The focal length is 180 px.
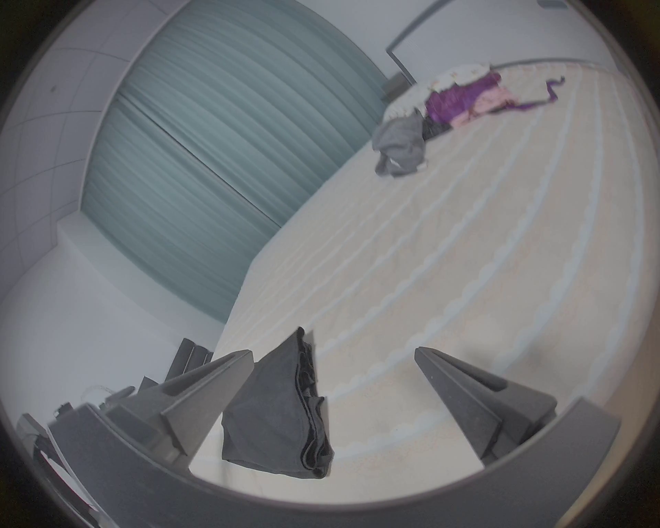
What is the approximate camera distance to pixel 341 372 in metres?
0.22

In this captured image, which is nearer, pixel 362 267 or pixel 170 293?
pixel 362 267

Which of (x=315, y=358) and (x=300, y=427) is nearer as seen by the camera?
(x=300, y=427)

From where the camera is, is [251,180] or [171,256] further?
[171,256]

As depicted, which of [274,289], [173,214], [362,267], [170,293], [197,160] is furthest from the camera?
[170,293]

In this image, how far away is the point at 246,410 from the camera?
270 millimetres

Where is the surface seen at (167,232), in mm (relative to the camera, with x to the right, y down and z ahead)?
(-1684, -331, 1442)

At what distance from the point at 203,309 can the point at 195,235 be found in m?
1.05

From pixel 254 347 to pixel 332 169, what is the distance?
4.915 feet

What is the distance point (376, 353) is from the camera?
20.5 centimetres

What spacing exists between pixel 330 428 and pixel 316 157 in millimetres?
1669

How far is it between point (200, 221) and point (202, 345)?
148.5 cm

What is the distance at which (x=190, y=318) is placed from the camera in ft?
6.14

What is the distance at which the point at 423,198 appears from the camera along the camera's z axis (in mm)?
309

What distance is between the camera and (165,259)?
1566mm

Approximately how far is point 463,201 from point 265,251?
1.27 metres

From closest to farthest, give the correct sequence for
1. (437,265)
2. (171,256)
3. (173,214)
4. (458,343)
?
(458,343) → (437,265) → (173,214) → (171,256)

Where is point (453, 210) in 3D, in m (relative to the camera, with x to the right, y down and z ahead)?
(0.194, -0.084, 0.239)

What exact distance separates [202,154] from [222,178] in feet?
0.97

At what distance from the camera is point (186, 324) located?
1.78 meters

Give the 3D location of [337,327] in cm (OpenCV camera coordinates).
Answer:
(1.3, 10.2, 28.2)

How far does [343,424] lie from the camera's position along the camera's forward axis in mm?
167

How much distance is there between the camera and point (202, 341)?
5.998 ft
